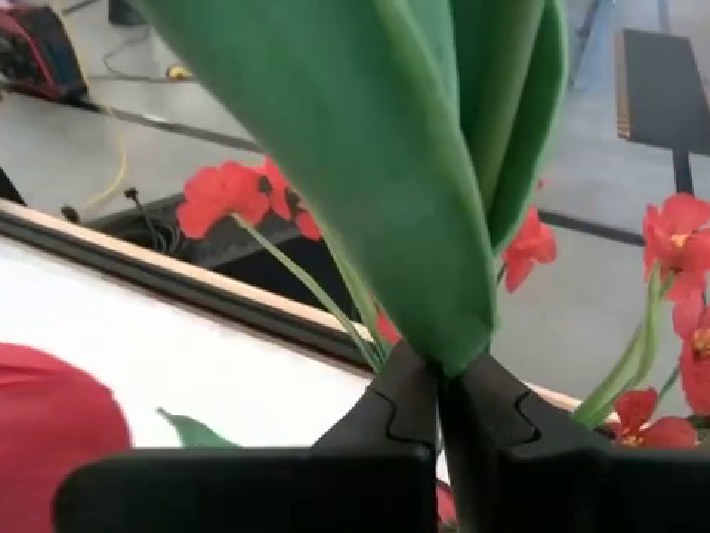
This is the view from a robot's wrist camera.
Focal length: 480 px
how far between the surface at (490, 412) and the surface at (33, 273)
Report lengths in cm. Answer in a sentence.
The 3D distance between the surface at (490, 412) and the surface at (33, 273) comes to 57.8 centimetres.
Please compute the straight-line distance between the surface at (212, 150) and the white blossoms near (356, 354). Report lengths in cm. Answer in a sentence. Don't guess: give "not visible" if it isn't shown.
not visible
